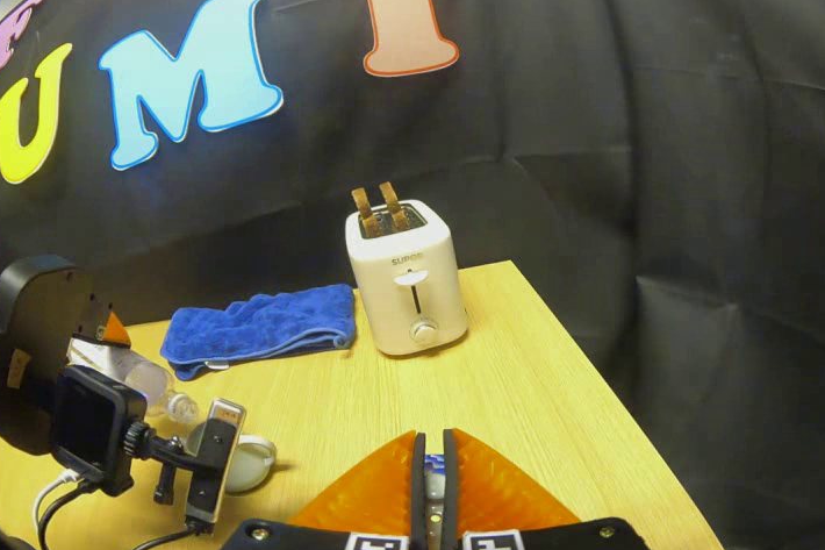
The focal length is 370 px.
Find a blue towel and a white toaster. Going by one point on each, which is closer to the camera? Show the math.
Blue towel: pixel (281, 325), depth ≈ 51.3 cm
White toaster: pixel (406, 266), depth ≈ 40.3 cm
Compare the depths: 40.3 < 51.3
Closer to the camera: white toaster
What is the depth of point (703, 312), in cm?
45.0
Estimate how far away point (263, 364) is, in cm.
48.5
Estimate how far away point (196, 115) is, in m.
0.474
